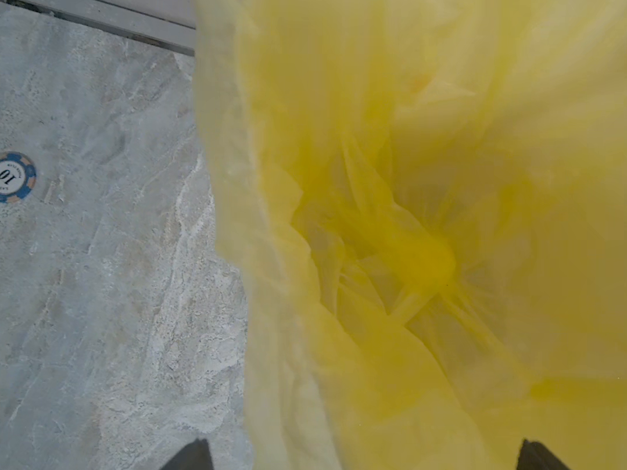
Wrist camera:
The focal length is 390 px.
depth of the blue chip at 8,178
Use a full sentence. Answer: Along the camera's viewing axis, the blue chip at 8,178 is 364 mm out.
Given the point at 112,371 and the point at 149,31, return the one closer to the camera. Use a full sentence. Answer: Of the point at 112,371 and the point at 149,31, the one in front from the camera's view is the point at 112,371.
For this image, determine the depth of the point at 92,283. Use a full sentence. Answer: Measured from the camera, the point at 92,283 is 350 mm away.
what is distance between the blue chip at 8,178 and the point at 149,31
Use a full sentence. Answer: The distance separating the blue chip at 8,178 and the point at 149,31 is roughly 173 mm.
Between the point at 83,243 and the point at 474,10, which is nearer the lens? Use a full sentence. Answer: Looking at the point at 474,10 and the point at 83,243, the camera sits closer to the point at 474,10.
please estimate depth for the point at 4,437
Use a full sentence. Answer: The distance from the camera to the point at 4,437 is 326 mm.
